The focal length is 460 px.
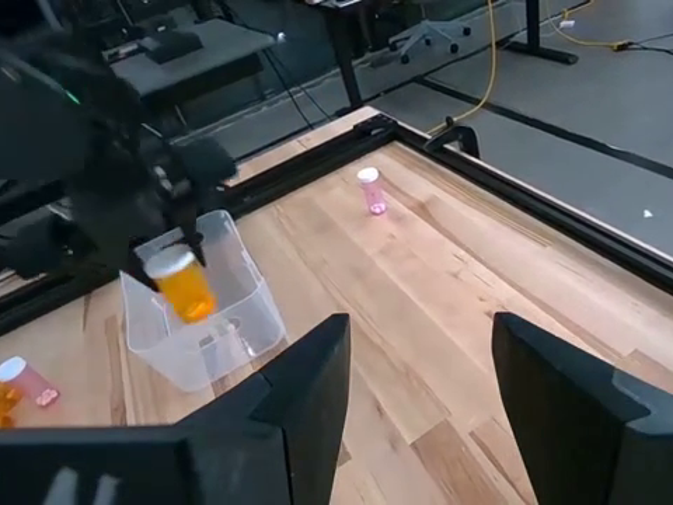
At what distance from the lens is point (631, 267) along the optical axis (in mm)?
425

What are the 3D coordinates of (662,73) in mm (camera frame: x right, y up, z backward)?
(1918, 1056, -2463)

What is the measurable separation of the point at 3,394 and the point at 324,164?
512mm

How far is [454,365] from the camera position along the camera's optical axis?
409 mm

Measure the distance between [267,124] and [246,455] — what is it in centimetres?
357.8

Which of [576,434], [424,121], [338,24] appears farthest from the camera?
[424,121]

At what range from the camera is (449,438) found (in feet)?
1.181

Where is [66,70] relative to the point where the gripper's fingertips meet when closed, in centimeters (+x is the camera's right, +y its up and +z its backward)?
(-18.2, 12.7, -17.9)

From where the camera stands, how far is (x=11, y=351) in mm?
635

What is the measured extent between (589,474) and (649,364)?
14.59 inches

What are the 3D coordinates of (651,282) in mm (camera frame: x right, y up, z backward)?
(304, -29, -407)

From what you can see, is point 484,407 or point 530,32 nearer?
point 484,407

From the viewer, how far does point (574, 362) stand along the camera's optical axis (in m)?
0.073

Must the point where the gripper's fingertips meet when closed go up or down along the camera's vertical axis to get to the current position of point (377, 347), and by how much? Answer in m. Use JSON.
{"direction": "down", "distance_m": 0.077}

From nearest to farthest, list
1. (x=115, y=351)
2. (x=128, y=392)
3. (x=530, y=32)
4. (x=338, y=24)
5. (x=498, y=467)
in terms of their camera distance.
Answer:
1. (x=498, y=467)
2. (x=128, y=392)
3. (x=115, y=351)
4. (x=338, y=24)
5. (x=530, y=32)

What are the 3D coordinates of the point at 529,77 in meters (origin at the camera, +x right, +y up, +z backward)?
(1.295, 1.174, -2.918)

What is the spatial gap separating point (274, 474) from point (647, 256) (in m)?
0.484

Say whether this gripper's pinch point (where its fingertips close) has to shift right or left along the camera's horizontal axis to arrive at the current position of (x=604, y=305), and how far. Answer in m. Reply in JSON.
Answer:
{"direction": "right", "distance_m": 0.233}

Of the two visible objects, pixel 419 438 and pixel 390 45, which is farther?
pixel 390 45

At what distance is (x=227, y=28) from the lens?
1179 mm

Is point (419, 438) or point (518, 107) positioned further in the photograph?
point (518, 107)

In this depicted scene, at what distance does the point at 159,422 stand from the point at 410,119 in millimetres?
2738

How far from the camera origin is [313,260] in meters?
0.593

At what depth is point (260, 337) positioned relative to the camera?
48.5 centimetres

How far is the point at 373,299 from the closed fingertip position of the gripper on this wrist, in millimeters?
401

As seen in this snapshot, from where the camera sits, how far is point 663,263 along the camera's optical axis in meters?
0.407

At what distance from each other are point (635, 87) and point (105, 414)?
116.99 inches
